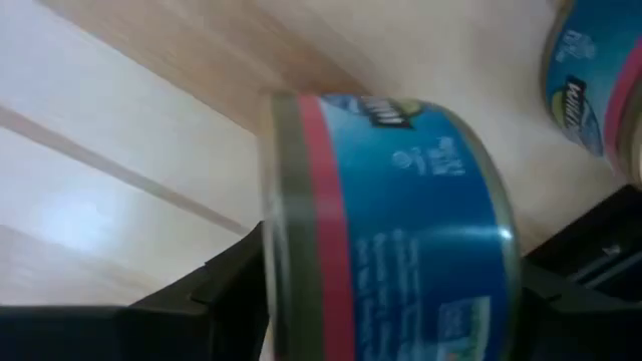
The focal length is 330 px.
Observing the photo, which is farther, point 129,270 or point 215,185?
point 129,270

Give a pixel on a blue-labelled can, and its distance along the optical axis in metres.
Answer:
[401, 221], 0.061 metres

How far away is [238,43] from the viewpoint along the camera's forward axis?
9.5cm

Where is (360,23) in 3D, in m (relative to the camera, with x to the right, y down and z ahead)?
(0.011, -0.046, 0.094)

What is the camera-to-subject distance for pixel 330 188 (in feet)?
0.206

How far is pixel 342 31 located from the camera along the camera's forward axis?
9.5cm

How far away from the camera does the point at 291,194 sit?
0.062 meters

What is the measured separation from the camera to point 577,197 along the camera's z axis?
13.9cm

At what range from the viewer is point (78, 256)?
13.9 centimetres

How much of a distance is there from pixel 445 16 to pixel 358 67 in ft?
0.095

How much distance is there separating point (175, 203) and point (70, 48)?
0.060m

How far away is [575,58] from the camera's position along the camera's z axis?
9.8cm

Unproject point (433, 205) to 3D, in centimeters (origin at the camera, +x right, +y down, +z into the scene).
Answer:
(2.2, 0.4, 6.3)

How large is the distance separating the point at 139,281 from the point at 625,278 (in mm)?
224

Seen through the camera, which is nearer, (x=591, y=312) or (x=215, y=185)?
(x=591, y=312)

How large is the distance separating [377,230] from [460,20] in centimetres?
7.4

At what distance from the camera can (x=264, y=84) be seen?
0.103m

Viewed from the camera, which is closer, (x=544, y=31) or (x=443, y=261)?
(x=443, y=261)
